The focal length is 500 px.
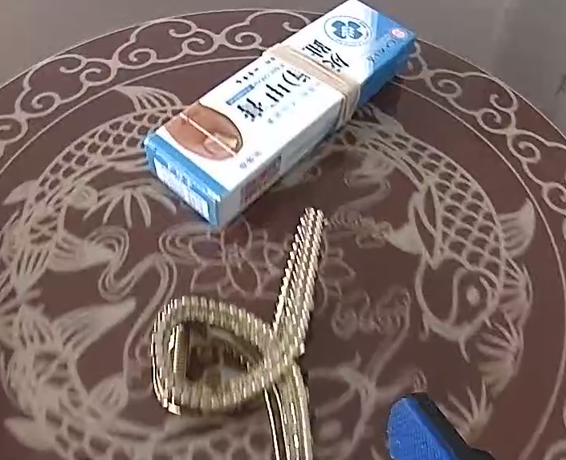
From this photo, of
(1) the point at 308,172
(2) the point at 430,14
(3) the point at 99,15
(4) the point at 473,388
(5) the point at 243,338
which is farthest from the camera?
(2) the point at 430,14

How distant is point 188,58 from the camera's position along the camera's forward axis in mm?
246

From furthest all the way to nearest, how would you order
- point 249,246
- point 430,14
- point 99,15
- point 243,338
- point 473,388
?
point 430,14 → point 99,15 → point 249,246 → point 473,388 → point 243,338

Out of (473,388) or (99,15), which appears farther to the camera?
(99,15)

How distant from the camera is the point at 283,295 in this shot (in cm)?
15.3

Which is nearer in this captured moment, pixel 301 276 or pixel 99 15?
pixel 301 276

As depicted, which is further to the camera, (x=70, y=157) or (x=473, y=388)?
(x=70, y=157)

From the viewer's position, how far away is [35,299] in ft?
0.543

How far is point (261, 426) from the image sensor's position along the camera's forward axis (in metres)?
0.149

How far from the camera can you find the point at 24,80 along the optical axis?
0.233m

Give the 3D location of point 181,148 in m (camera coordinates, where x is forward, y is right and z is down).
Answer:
(0.179, -0.037, -0.030)

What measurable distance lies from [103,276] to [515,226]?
0.173 m

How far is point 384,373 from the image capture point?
163mm

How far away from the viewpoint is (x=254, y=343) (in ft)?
0.457

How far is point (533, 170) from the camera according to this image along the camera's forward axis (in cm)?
22.3

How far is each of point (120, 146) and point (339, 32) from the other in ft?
0.379

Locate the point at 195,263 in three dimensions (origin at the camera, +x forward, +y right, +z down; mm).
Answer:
(179, -32, 12)

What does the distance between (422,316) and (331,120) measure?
0.287ft

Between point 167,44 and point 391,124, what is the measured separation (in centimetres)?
12.6

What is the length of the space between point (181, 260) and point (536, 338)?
5.63 inches

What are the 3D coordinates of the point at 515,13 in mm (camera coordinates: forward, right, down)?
(312, 178, -157)

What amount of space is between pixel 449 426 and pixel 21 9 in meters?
0.334

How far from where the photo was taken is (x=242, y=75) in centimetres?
20.1
